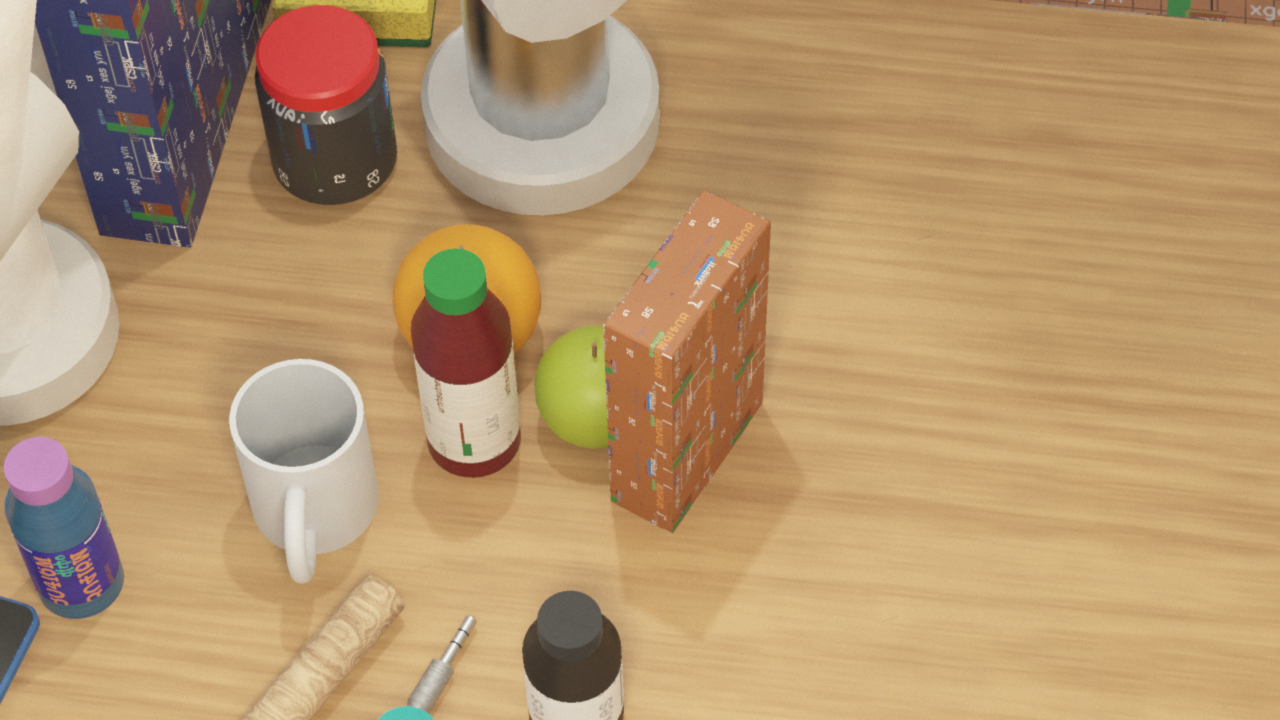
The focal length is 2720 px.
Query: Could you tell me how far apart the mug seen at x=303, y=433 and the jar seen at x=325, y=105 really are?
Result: 0.17 m
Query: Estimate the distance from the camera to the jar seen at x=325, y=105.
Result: 1.42 m
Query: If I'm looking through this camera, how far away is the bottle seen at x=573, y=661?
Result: 1.25 m
